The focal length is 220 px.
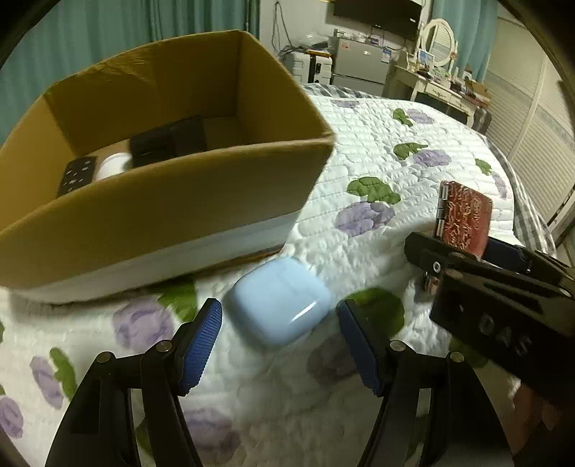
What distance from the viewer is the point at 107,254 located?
7.5cm

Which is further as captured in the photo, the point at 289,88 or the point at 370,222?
the point at 370,222

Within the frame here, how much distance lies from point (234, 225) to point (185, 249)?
1.06 inches

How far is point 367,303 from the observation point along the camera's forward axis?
4.79 inches

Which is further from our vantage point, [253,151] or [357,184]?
[357,184]

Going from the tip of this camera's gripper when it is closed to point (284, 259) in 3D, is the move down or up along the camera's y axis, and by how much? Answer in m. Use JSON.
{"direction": "up", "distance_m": 0.026}

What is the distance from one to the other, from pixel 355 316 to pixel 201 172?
9.0cm

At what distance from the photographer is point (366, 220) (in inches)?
6.55

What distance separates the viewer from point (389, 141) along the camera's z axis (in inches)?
8.54

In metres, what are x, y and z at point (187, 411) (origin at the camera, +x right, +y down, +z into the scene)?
(-0.057, 0.103, 0.100)

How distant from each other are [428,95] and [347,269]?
5.994 ft

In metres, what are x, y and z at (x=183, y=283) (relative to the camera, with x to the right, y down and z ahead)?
(-0.065, 0.025, 0.138)

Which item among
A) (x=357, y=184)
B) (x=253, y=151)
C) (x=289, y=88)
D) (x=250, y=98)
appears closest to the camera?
(x=253, y=151)

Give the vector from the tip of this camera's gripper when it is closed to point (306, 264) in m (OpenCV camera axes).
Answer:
(0.020, -0.022, 0.026)

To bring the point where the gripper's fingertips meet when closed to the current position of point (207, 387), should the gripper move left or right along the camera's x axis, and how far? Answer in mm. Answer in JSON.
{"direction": "left", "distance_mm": 44}

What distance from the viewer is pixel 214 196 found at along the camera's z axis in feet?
0.25

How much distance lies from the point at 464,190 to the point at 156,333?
21.1 cm

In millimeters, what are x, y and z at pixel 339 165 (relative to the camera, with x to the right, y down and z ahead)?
(57, -76, 195)

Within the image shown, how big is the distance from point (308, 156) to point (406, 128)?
25.4cm

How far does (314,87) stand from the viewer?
28.6cm

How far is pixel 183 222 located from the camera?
0.265 ft

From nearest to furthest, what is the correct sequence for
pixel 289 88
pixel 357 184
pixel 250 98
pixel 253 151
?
1. pixel 253 151
2. pixel 289 88
3. pixel 250 98
4. pixel 357 184

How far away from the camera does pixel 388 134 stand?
0.23 metres

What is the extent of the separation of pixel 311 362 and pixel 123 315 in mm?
128

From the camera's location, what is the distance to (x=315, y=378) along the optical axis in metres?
0.11

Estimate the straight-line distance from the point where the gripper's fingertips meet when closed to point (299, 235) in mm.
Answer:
59
